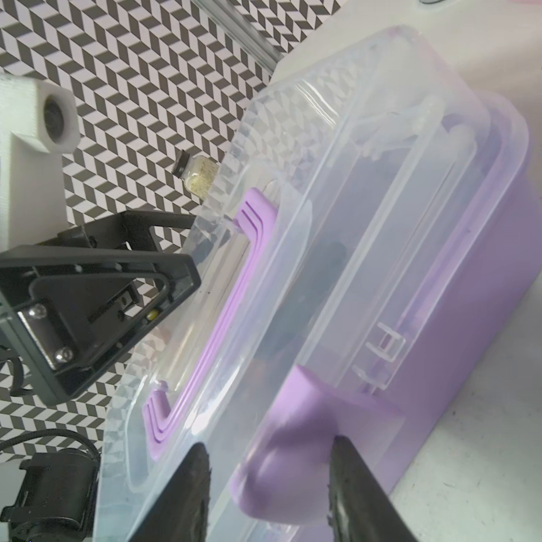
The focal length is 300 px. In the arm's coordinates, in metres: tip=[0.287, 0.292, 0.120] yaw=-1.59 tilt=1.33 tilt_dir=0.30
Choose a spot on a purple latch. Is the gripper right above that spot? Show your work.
Purple latch: pixel (293, 435)
Going straight down, the gripper lands at: (253, 452)
Error right in the image ≈ 0.014 m
Error up in the image ≈ 0.002 m
Image right, in the arm's axes = (cos(yaw), sin(yaw)) = (cos(-1.59), sin(-1.59)) = (-0.019, -1.000)
Image up, in the arm's axes = (-sin(yaw), cos(yaw)) = (1.000, -0.019)
Move = error right × image right + error up × image up = 0.014 × (-0.019, -1.000) + 0.002 × (1.000, -0.019) = (0.002, -0.014) m
Goal = tip + move = (0.287, 0.292) + (0.002, -0.014) = (0.289, 0.278) m
Length of the move = √(0.002² + (-0.014)²) = 0.014 m
Lined up (within 0.02 m)? 0.014 < 0.02, so yes
